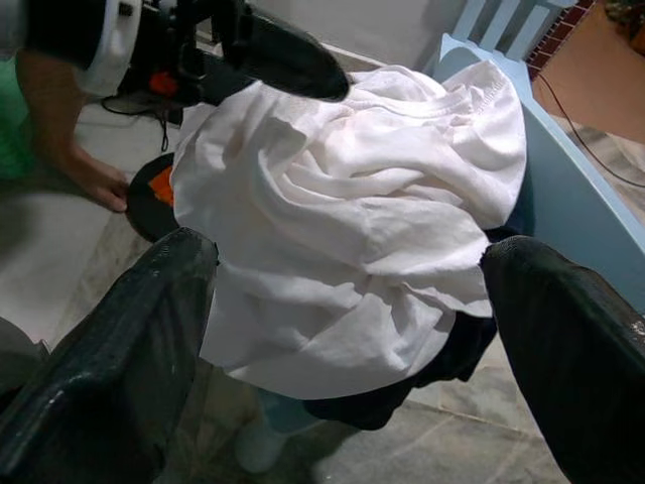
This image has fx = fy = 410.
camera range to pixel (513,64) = 49.9 inches
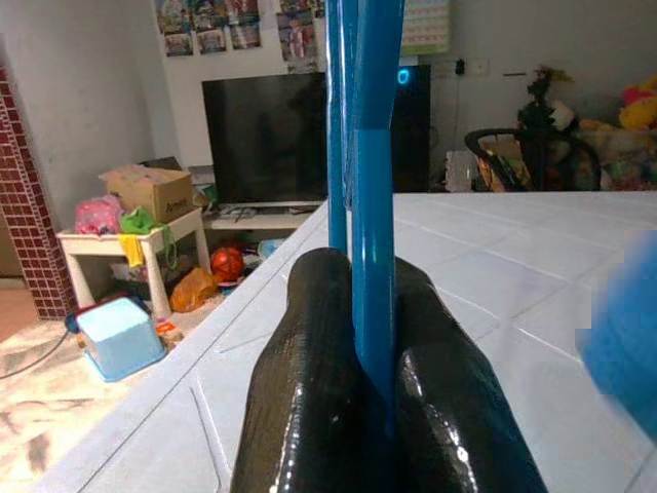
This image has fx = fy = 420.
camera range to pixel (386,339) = 2.4 inches
